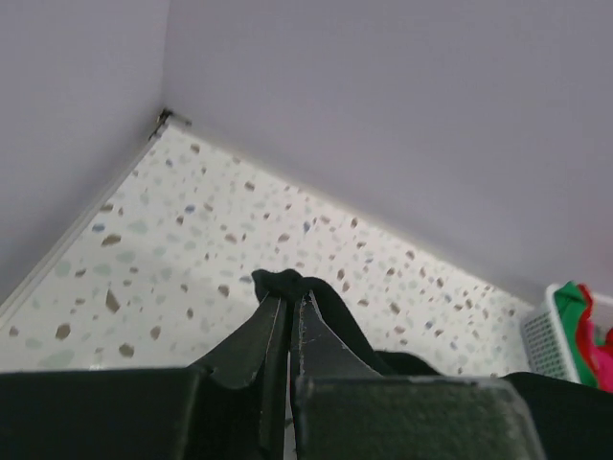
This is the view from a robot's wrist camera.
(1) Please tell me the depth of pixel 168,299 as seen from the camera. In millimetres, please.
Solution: Close to 511 millimetres.
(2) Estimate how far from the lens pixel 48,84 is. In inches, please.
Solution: Its depth is about 14 inches.
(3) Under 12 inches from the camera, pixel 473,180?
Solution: no
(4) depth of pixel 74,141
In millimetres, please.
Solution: It's roughly 458 millimetres from the lens.
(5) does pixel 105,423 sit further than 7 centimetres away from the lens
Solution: no
